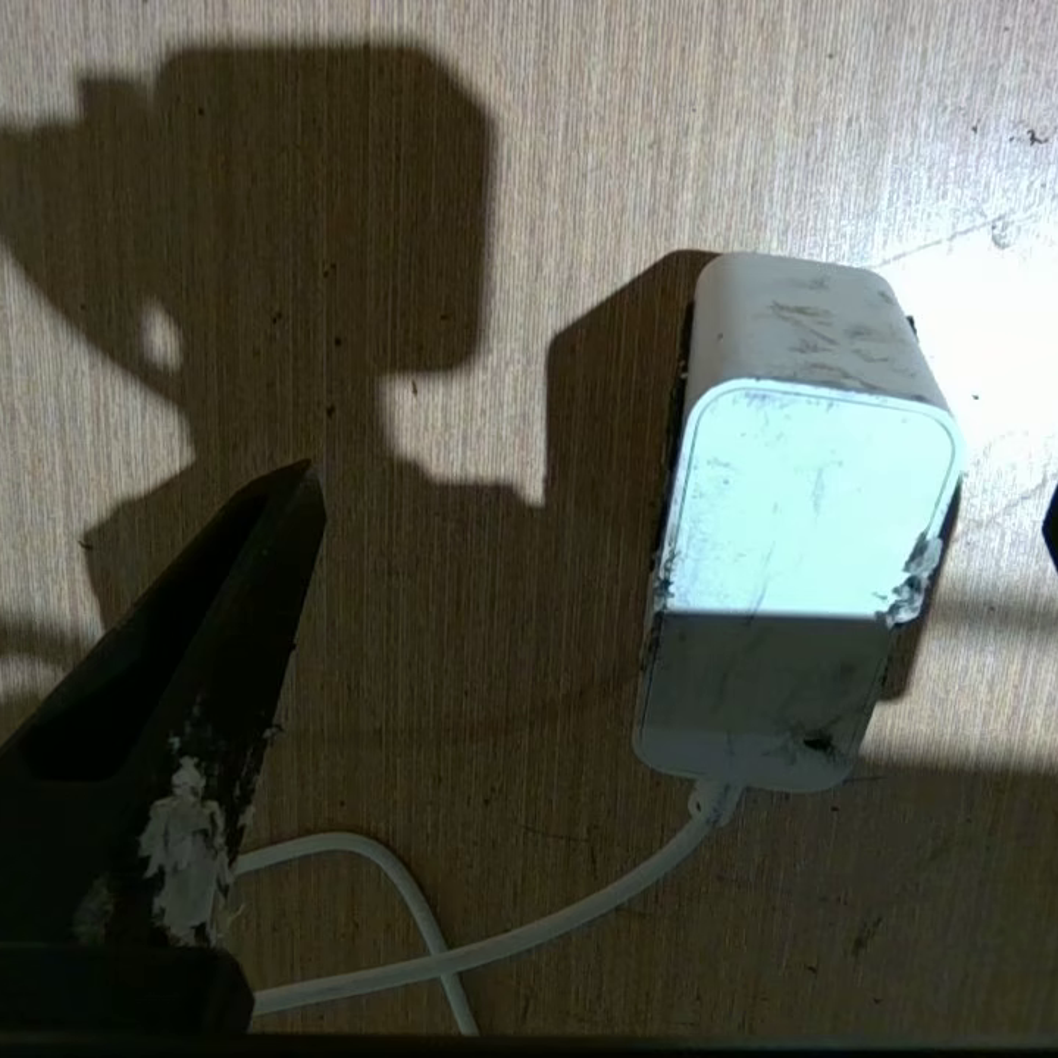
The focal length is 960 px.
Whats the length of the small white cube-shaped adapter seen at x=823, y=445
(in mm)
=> 73 mm.
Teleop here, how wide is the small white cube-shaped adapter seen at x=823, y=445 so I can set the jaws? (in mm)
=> 32 mm.
